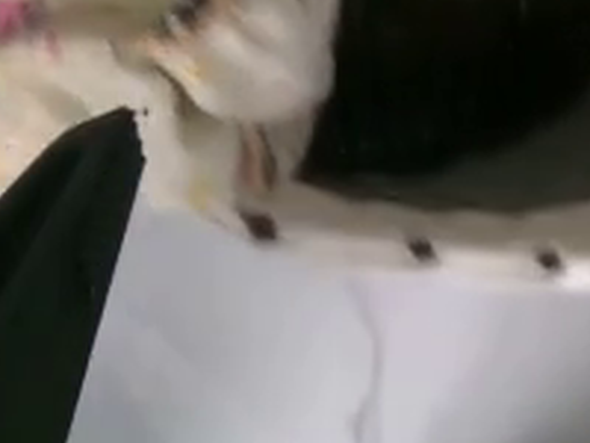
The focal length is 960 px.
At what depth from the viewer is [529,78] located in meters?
0.66

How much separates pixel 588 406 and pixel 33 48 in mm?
741

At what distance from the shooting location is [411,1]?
2.306 feet

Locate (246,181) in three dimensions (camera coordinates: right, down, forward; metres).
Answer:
(-0.012, -0.011, 0.264)

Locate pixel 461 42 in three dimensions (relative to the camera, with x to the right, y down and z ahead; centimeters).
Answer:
(12.6, -13.4, 70.6)

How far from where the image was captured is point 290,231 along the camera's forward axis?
262 mm

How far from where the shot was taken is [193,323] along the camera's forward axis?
2.329ft

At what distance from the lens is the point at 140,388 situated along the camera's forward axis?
704 mm

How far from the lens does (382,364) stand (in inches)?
30.12

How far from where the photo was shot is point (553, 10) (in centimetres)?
66.7

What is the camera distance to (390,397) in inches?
30.39

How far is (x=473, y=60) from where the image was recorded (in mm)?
704

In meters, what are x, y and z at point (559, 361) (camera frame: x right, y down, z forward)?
(0.232, 0.123, 0.824)
